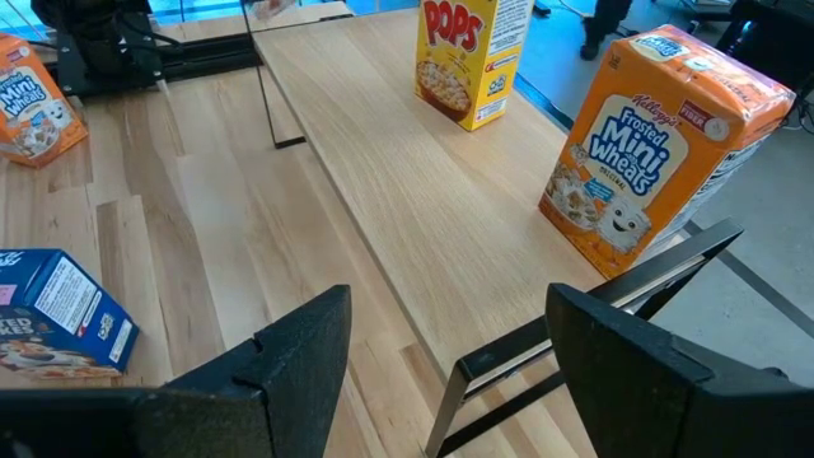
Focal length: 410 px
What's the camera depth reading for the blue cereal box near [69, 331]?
27.5 centimetres
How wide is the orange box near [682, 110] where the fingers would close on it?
8.0 centimetres
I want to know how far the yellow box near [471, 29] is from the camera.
28.3 centimetres
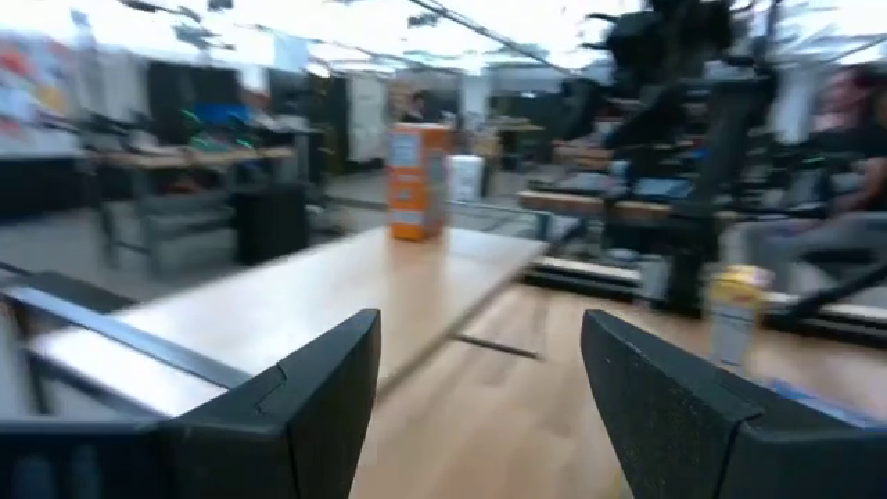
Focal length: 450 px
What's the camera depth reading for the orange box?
46.1 centimetres
